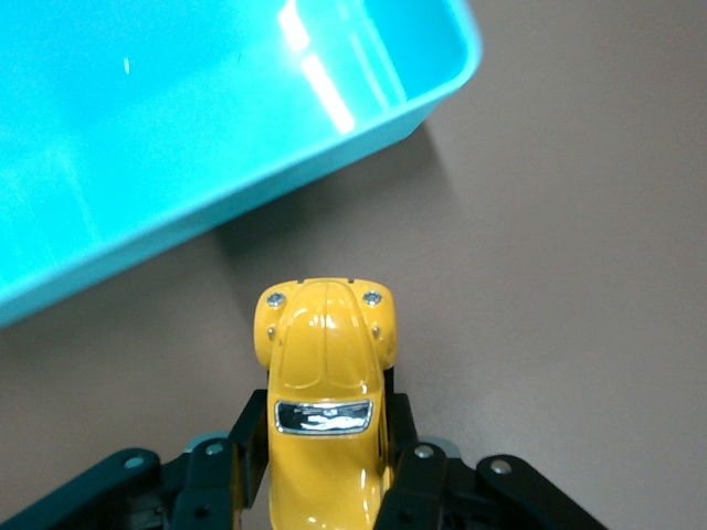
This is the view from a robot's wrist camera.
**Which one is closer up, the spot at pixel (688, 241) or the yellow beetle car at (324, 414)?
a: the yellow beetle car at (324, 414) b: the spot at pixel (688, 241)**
a

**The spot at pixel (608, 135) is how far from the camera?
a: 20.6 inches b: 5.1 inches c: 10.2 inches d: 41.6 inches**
c

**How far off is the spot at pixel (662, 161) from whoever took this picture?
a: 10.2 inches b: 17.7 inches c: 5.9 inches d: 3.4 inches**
a

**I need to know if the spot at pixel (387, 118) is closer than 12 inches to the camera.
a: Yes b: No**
a

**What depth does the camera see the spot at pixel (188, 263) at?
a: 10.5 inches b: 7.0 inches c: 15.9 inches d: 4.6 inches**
a

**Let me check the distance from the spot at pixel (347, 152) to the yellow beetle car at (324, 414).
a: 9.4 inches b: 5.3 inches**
b

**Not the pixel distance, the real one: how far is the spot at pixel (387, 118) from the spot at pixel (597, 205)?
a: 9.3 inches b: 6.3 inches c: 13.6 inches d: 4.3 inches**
b

